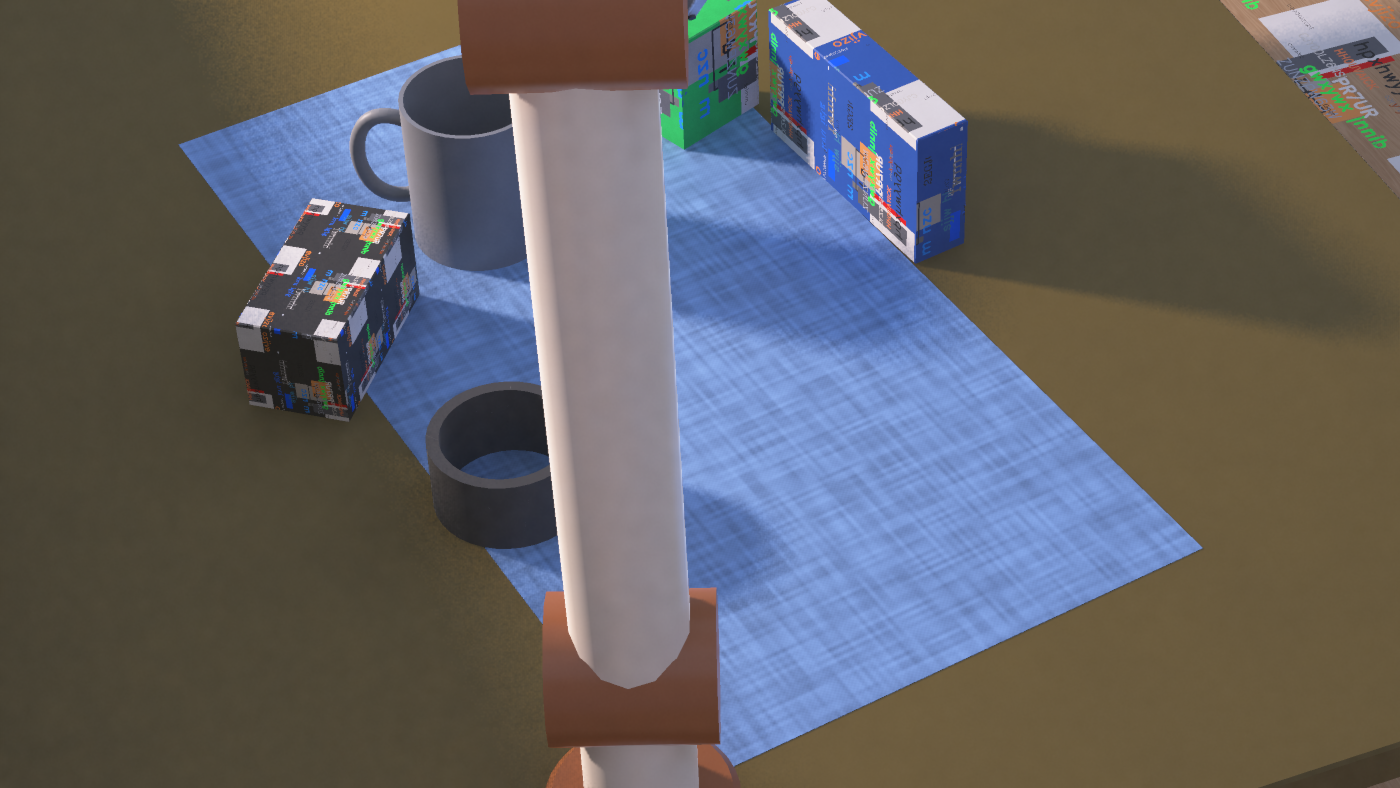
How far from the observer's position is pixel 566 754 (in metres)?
1.572

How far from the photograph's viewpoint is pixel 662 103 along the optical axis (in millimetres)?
1999

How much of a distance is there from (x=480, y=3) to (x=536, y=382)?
731mm

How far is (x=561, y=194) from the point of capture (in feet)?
3.945

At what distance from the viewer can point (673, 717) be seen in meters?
1.453

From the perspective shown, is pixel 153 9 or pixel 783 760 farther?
pixel 153 9

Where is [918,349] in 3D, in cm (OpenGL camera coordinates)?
(13.4, 2.7, -185.0)

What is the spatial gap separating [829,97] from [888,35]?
0.188 meters

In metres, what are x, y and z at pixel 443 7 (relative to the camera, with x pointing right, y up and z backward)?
(-0.182, 0.275, -2.143)

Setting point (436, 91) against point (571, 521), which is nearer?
point (571, 521)

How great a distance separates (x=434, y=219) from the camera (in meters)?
1.904

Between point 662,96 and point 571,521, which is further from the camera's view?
point 662,96

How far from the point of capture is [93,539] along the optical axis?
5.743 feet

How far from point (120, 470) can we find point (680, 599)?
19.80 inches

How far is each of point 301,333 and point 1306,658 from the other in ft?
1.998

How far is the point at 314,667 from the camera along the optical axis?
1.669 metres

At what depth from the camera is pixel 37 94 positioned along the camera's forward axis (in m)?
2.081
